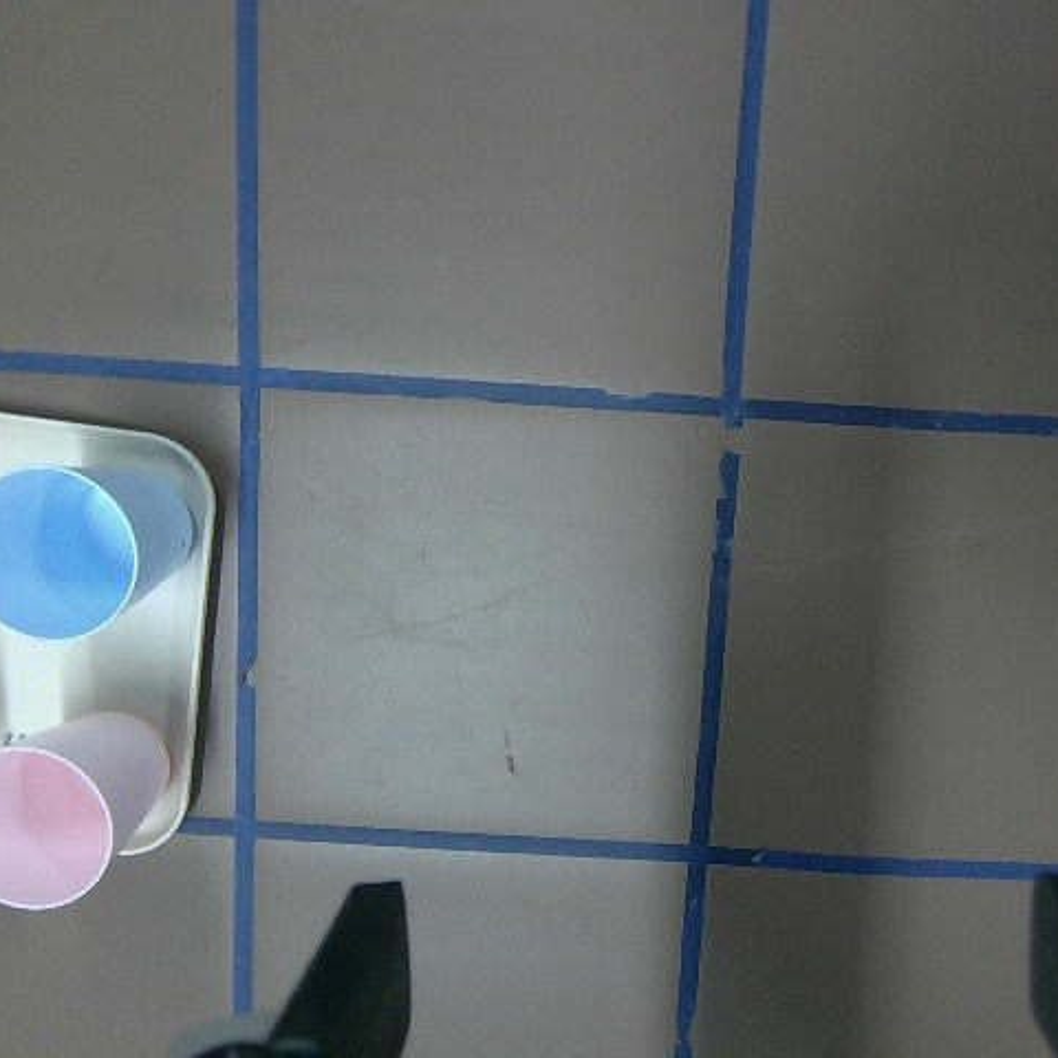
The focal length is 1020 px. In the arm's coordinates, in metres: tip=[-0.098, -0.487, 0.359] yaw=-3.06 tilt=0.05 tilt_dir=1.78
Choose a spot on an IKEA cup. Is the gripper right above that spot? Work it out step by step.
IKEA cup: pixel (42, 810)
Going straight down, the gripper lands at: (654, 536)
Gap right in the picture ≈ -0.282 m
Gap up in the picture ≈ -0.114 m
Picture right, in the arm's axes = (cos(yaw), sin(yaw)) = (cos(-3.06), sin(-3.06)) = (-0.997, -0.082)
Picture up, in the arm's axes = (-sin(yaw), cos(yaw)) = (0.082, -0.997)
Move = gap right × picture right + gap up × picture up = -0.282 × (-0.997, -0.082) + (-0.114) × (0.082, -0.997) = (0.272, 0.137) m
Target = tip + move = (-0.098, -0.487) + (0.272, 0.137) = (0.174, -0.350) m
Length of the move = √(0.272² + 0.137²) = 0.305 m
Lined up (within 0.02 m)? 0.305 ≥ 0.02, so no
